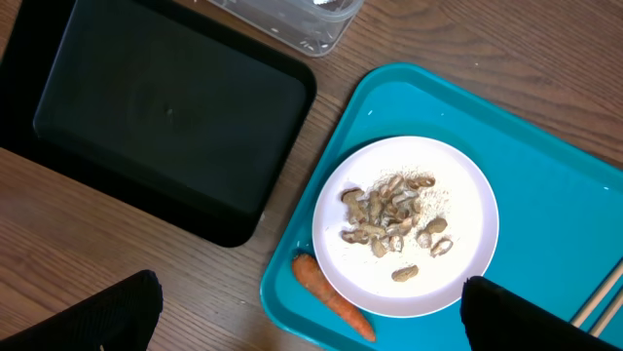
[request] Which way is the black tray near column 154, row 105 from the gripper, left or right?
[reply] left
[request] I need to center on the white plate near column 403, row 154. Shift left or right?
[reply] right
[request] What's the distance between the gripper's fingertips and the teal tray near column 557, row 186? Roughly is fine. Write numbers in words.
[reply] three hundred forty-nine millimetres
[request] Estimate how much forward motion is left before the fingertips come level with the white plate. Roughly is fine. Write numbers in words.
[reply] two hundred twenty-four millimetres
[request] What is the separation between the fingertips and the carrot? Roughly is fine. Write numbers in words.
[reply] two hundred twenty-five millimetres
